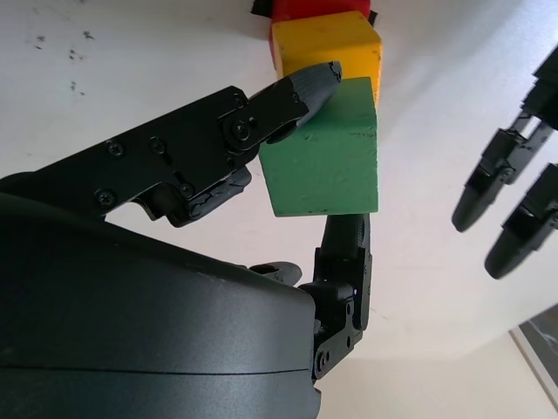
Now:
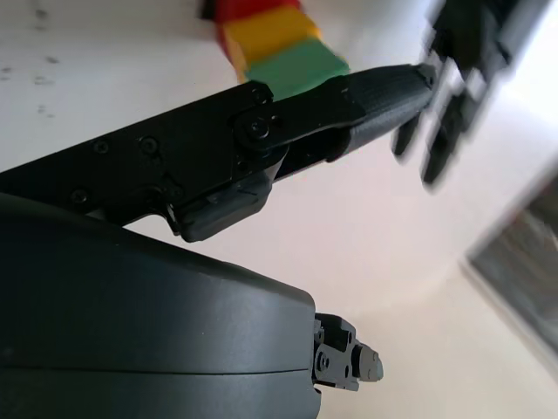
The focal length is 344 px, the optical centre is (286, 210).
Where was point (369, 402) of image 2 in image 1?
out of view
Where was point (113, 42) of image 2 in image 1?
[154, 24]
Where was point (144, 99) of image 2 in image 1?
[179, 90]
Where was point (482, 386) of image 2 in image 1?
out of view
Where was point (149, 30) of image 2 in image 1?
[194, 17]
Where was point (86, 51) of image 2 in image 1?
[124, 31]
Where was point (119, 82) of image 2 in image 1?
[155, 69]
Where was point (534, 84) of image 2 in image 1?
out of view
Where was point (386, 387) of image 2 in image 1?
out of view
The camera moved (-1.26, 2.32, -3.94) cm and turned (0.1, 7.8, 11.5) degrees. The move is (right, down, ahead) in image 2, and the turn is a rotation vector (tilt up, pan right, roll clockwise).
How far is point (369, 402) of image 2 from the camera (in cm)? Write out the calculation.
In image 1: out of view, so can't triangulate
Depth by eye ≈ 73.7 cm
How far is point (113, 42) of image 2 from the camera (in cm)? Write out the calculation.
In image 1: (154, 24)
Lens distortion: small
Without the rotation = (154, 24) rotated by (-0.1, -7.8, -11.5) degrees = (59, 48)
Parallax in x = 59 - 113 = -54 px
Pixels from centre = 59 - 286 = -227 px
Depth = (focal length · move right - pixels from centre · move ahead) / parallax = (344 · (-1.26) - (-227) · (-3.94)) / (-54) = (-433.44 - 894.38) / (-54) = -1327.82 / (-54) = 24.6 cm
